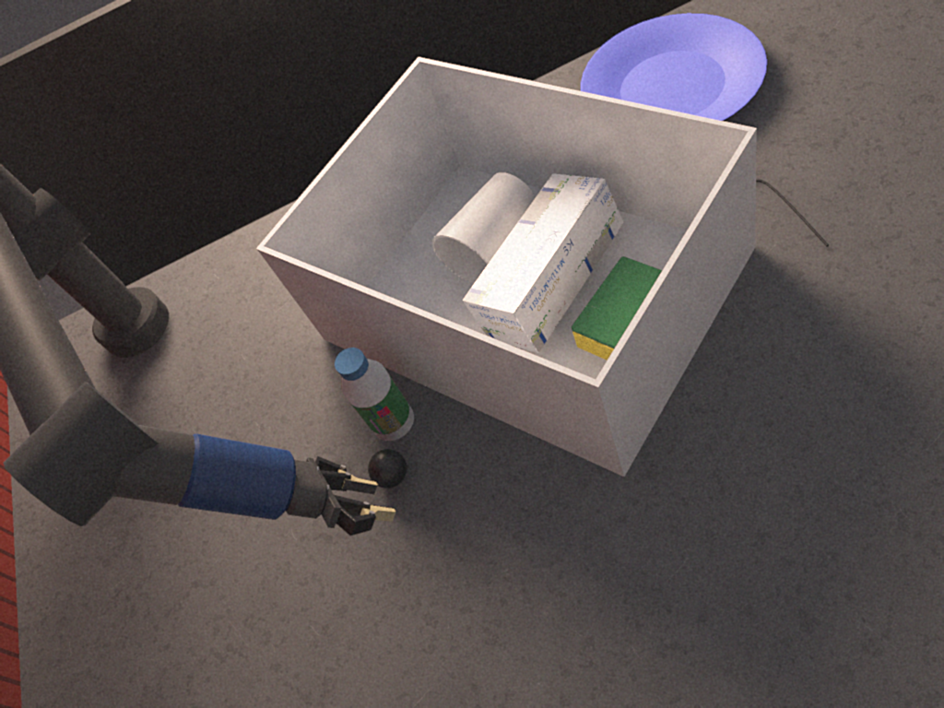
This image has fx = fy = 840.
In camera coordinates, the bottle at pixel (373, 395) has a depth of 82.2 cm.
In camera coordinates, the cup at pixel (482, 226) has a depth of 91.7 cm.
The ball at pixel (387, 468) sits 83.2 cm from the camera.
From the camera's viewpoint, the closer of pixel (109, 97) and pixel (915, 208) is pixel (915, 208).
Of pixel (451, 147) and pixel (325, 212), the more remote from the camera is pixel (451, 147).
